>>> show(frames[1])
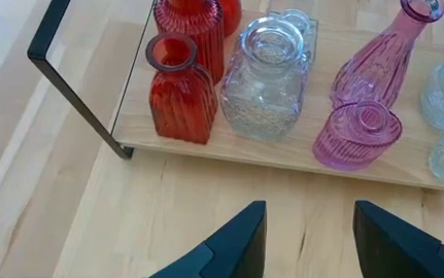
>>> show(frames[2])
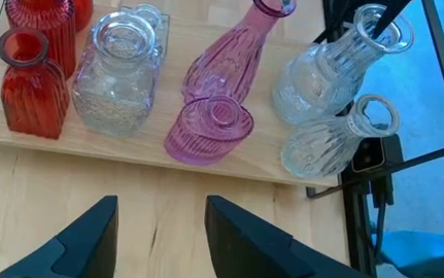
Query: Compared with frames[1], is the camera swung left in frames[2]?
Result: no
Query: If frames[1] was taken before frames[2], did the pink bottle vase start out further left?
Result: no
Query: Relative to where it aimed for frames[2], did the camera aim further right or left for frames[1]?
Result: left
